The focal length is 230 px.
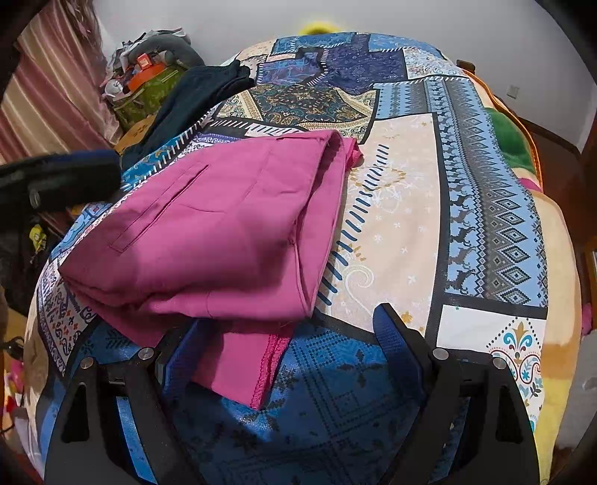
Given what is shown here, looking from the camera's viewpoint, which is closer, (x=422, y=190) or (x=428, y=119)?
(x=422, y=190)

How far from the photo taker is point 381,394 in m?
0.08

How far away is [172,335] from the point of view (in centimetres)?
8.1

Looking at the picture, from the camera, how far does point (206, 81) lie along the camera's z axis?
15.75 inches

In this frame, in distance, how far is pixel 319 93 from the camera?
13.08 inches

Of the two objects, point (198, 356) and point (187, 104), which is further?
point (187, 104)

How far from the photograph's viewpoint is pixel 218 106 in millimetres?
321

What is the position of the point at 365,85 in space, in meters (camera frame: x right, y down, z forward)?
(0.143, -0.313, 0.349)

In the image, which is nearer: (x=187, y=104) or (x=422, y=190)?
(x=422, y=190)

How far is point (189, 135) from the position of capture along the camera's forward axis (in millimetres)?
298

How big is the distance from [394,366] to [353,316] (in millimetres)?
43

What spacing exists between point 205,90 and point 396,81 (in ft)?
1.23

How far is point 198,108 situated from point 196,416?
410 millimetres

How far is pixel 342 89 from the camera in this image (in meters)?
0.36

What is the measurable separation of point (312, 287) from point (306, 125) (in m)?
0.25

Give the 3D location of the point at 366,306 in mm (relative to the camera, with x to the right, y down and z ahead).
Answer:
(43, 34, 124)

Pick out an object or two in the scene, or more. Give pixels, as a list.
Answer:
- striped pink curtain (49, 101)
- dark navy garment (194, 97)
- magenta pants (224, 239)

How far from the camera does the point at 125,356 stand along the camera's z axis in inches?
3.53
